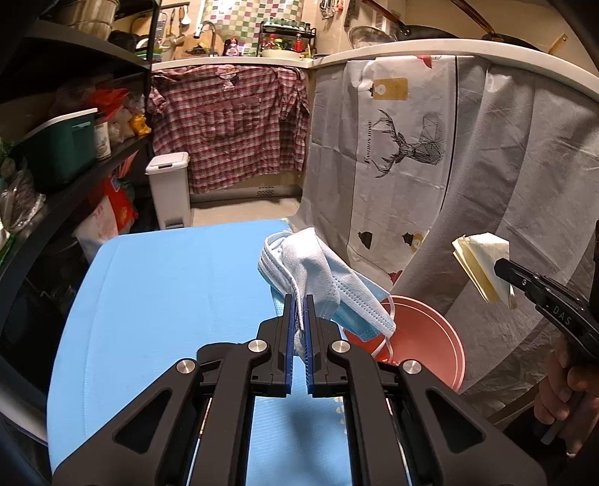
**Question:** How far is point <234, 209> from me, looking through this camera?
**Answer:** 123.8 centimetres

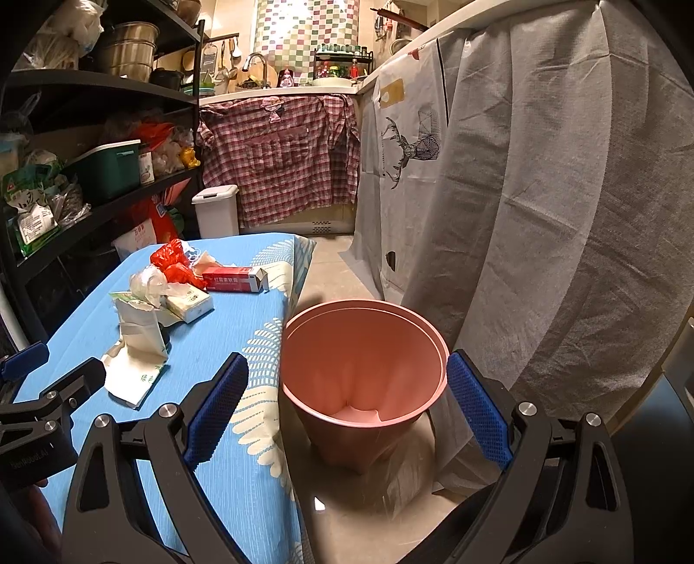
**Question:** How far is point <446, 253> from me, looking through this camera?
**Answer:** 41.5 centimetres

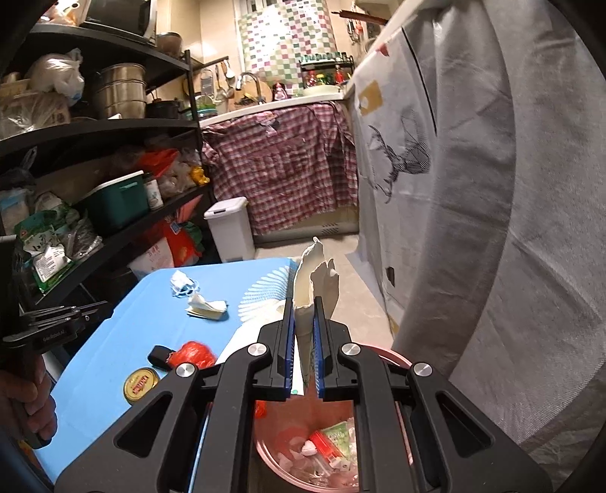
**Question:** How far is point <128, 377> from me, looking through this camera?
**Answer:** 27.0 centimetres

